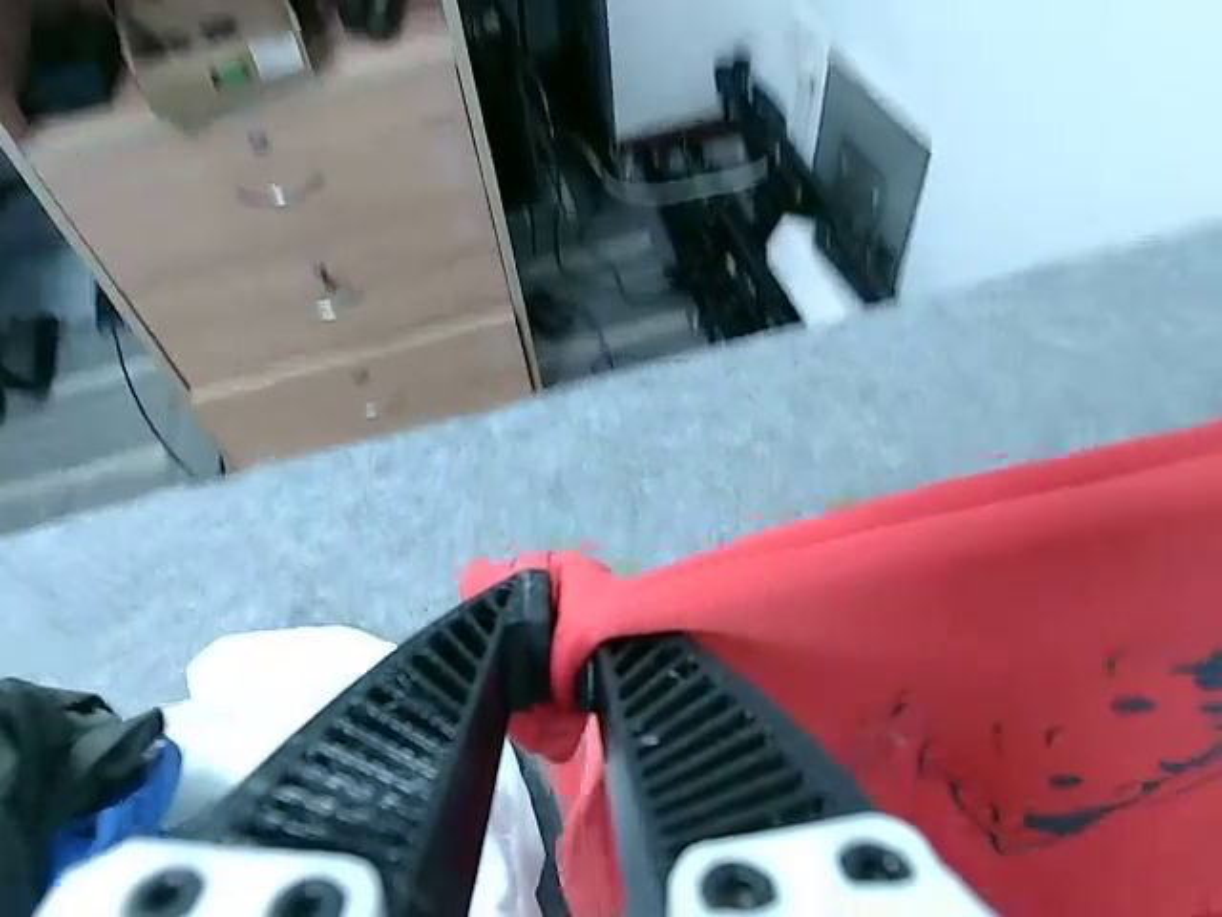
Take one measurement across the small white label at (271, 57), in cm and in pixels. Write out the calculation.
Physical span: about 5.5 cm
Edges: (254, 63), (298, 48)
Apparent span = sqrt((298 - 254)^2 + (63 - 48)^2) = 46 px
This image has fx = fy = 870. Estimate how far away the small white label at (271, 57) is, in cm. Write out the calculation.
Distance = focal length * physical span / apparent span = 870 * 5.5 / 46 = 104.0 cm
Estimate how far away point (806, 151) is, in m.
1.358
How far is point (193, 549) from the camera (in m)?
0.551
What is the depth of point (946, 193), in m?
1.047
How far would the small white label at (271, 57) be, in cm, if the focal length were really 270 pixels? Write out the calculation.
Distance = focal length * physical span / apparent span = 270 * 5.5 / 46 = 32.3 cm
